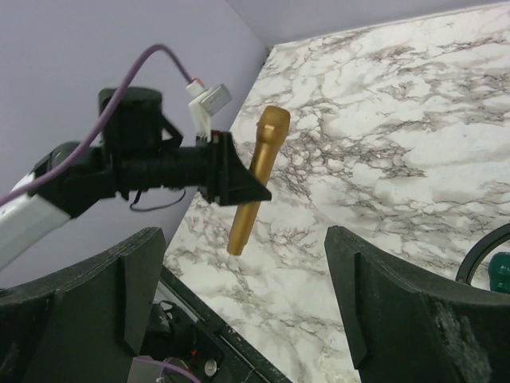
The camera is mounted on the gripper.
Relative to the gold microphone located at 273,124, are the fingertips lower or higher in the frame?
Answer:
Lower.
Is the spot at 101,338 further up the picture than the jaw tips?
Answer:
No.
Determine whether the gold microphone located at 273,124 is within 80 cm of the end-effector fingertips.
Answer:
Yes.
